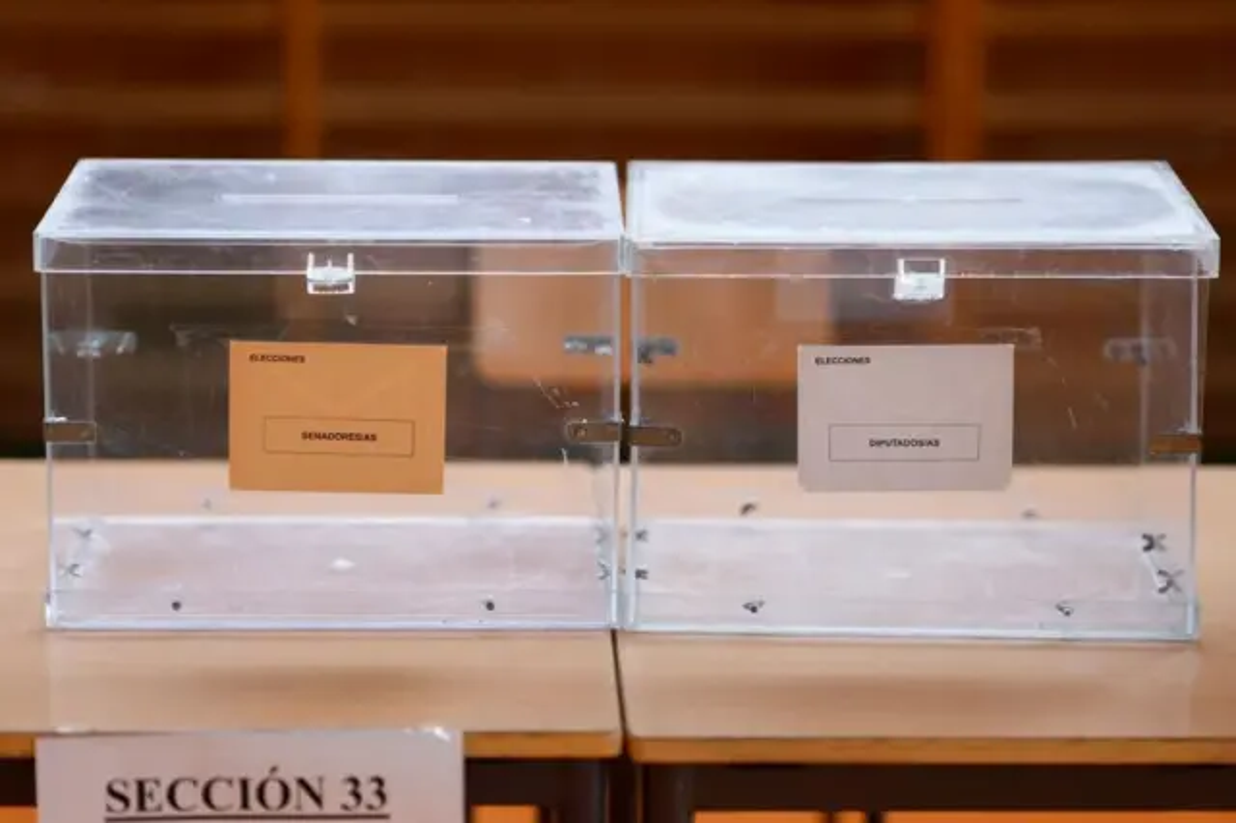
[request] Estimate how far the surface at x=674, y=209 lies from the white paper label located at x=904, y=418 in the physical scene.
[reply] 0.26 m.
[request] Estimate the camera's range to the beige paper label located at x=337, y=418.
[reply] 2.37 m.
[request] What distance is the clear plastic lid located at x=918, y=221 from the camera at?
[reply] 2.46 m.
